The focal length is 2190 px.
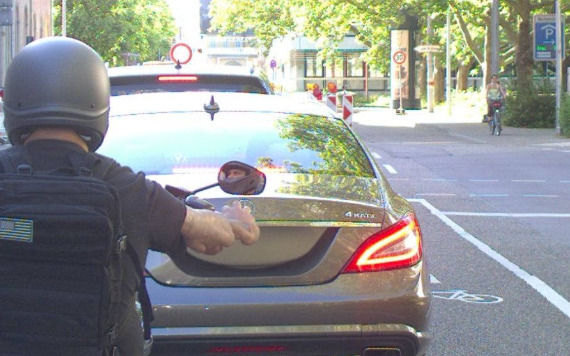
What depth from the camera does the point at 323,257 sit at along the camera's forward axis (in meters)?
9.20

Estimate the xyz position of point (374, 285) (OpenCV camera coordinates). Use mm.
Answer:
(374, 444, 9143)

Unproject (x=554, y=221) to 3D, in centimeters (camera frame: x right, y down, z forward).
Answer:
(293, 46, 2391)

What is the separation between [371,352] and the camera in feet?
30.2

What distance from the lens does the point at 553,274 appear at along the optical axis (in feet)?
56.2

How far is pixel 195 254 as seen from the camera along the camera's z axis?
17.1 feet

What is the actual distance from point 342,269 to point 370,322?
260 mm

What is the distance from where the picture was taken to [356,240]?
9.09m

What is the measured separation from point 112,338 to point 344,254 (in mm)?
4371

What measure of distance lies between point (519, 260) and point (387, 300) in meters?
9.39

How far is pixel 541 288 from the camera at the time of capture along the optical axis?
52.6 feet

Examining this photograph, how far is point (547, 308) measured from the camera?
14.6m

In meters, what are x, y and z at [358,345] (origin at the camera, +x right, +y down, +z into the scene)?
(0.31, 0.69, 9.12)

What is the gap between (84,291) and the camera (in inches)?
192

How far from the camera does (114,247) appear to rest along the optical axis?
4.86 meters
